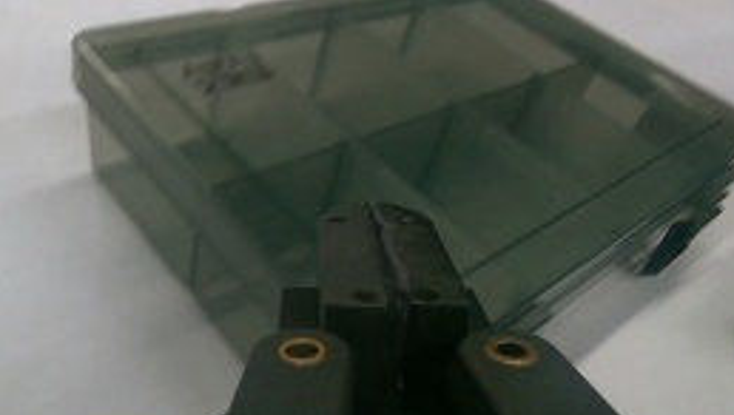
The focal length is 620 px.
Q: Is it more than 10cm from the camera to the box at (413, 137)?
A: yes
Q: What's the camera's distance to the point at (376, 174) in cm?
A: 16.9cm
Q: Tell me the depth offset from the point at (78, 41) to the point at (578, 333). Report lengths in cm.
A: 3.4cm
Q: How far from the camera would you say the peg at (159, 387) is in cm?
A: I can't see the peg here.
